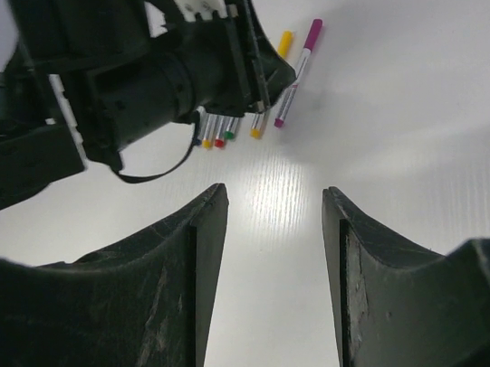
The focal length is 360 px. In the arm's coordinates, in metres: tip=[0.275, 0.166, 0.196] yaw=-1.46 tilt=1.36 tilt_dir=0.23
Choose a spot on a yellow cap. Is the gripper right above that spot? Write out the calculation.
Yellow cap: at (286, 39)
Going straight down, the gripper lands at: (392, 254)
Offset right in the image ≈ -0.094 m
Offset up in the image ≈ 0.264 m
Image right, in the arm's axes = (cos(yaw), sin(yaw)) = (cos(-1.46), sin(-1.46)) = (0.111, -0.994)
Image up, in the arm's axes = (-sin(yaw), cos(yaw)) = (0.994, 0.111)
Move = offset right × image right + offset up × image up = -0.094 × (0.111, -0.994) + 0.264 × (0.994, 0.111) = (0.252, 0.123) m
Target = tip + move = (0.275, 0.166) + (0.252, 0.123) = (0.527, 0.289) m
Length of the move = √(0.252² + 0.123²) = 0.280 m
Lined up (within 0.02 m)? 0.280 ≥ 0.02, so no
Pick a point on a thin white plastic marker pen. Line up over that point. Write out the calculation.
Thin white plastic marker pen: at (316, 25)
Going straight down, the gripper lands at: (392, 254)
Offset right in the image ≈ -0.053 m
Offset up in the image ≈ 0.266 m
Image right, in the arm's axes = (cos(yaw), sin(yaw)) = (cos(-1.46), sin(-1.46)) = (0.111, -0.994)
Image up, in the arm's axes = (-sin(yaw), cos(yaw)) = (0.994, 0.111)
Move = offset right × image right + offset up × image up = -0.053 × (0.111, -0.994) + 0.266 × (0.994, 0.111) = (0.259, 0.082) m
Target = tip + move = (0.275, 0.166) + (0.259, 0.082) = (0.534, 0.248) m
Length of the move = √(0.259² + 0.082²) = 0.272 m
Lined up before moving (within 0.02 m)? 0.272 ≥ 0.02, so no
